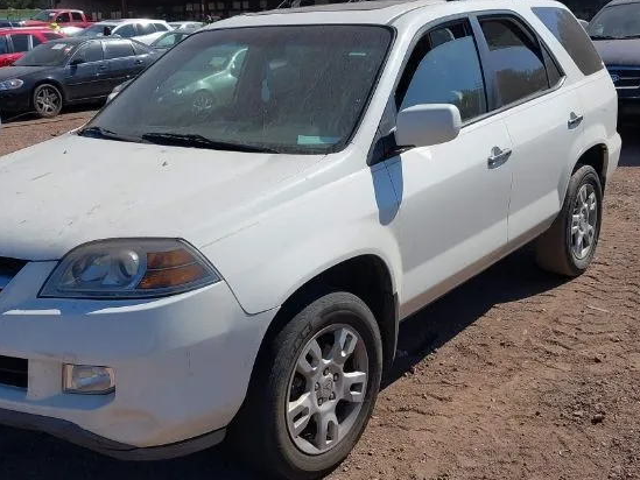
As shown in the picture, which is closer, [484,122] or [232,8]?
[484,122]

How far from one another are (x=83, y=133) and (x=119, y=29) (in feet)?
65.4

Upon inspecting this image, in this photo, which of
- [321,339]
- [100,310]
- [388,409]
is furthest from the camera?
[388,409]

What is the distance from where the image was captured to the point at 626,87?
9866mm

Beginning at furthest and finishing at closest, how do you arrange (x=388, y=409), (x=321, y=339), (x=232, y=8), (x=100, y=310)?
(x=232, y=8) → (x=388, y=409) → (x=321, y=339) → (x=100, y=310)

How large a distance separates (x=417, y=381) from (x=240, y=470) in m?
1.16

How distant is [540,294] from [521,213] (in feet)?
3.26

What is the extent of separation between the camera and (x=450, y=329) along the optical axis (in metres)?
4.97

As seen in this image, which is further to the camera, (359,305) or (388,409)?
(388,409)

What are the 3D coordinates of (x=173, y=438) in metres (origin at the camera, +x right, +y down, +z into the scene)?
(-0.50, 0.68, 2.89)

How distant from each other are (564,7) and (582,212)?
1491mm

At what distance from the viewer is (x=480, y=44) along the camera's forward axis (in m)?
4.57

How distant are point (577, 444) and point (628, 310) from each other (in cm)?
176

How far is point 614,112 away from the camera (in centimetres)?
589

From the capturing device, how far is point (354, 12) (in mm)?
4303

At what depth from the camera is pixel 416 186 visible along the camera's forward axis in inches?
147

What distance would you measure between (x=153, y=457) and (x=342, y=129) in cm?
156

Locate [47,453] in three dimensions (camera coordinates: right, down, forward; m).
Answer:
(-1.19, 0.93, 3.70)

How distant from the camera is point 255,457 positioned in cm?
319

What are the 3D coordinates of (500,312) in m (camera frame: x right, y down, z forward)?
(1.10, 0.44, 5.20)

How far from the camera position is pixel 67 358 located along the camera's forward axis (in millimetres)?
2773

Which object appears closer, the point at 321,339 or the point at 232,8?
the point at 321,339

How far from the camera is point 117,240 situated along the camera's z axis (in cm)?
289
